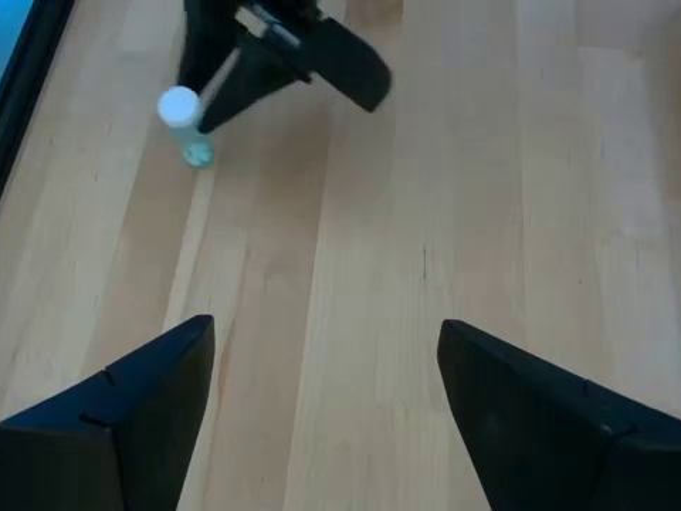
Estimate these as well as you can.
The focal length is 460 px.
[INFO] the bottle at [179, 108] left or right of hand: Left
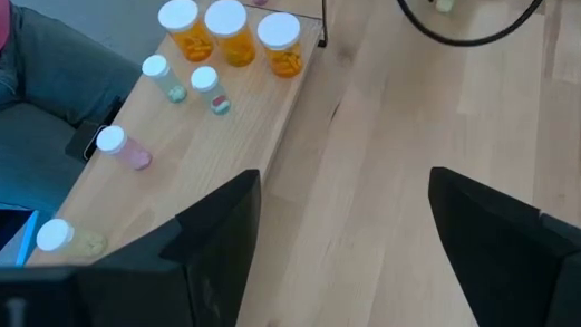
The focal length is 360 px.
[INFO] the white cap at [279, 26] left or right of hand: Left
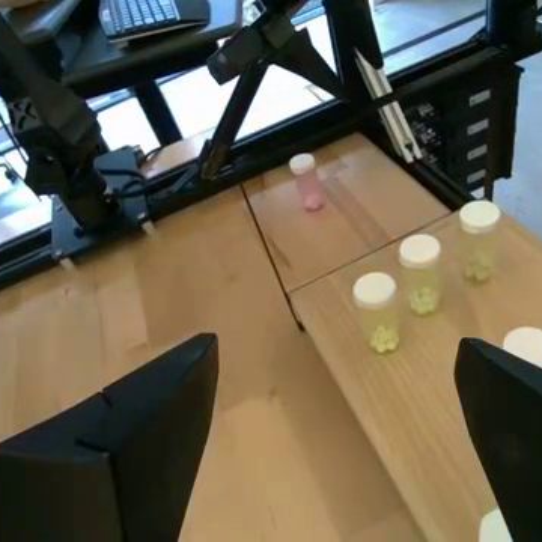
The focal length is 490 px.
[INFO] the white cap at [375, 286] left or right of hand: Right
